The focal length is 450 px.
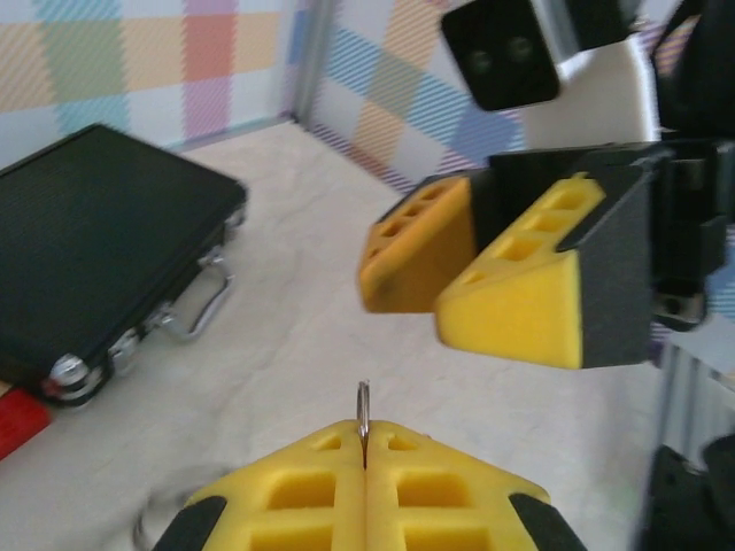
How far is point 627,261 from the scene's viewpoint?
123 millimetres

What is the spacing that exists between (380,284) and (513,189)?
7.1cm

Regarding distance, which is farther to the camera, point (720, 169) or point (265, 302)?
point (265, 302)

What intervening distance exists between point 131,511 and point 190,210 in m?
0.281

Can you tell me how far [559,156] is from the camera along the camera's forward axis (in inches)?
6.41

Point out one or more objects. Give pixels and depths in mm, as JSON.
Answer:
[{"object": "silver handle", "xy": [195, 301], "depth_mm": 468}]

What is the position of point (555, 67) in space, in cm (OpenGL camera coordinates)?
(6.5, 7.0, -14.9)

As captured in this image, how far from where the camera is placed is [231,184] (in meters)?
0.518

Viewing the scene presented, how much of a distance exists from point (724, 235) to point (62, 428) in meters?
0.427

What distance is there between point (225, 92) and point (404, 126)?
298 mm

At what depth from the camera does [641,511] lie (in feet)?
1.469

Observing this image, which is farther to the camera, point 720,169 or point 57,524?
point 57,524

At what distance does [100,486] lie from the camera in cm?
33.0

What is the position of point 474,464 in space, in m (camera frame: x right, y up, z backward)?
(0.018, -0.030, -0.072)

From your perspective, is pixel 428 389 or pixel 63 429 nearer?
pixel 63 429

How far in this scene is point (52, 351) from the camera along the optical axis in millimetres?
322

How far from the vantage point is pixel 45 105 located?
50.2cm

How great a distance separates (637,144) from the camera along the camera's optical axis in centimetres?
15.2
